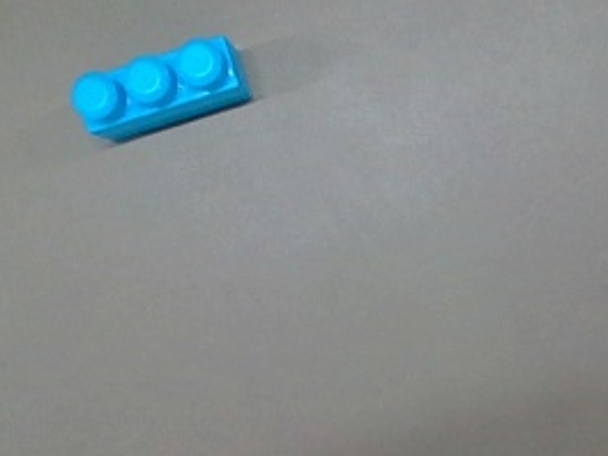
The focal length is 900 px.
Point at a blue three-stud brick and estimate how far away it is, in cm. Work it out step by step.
Pixel: (162, 90)
Endpoints: (81, 115), (241, 64)
Size in the image = sqrt((241 - 81)**2 + (115 - 64)**2) = 168 px
Physical size ~ 9.7 cm
Distance from the camera = focal length * physical size / size in the image = 900 * 9.7 / 168 = 52.0 cm
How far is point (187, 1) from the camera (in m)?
0.554
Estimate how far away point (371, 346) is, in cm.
56.9
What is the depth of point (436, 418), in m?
0.571
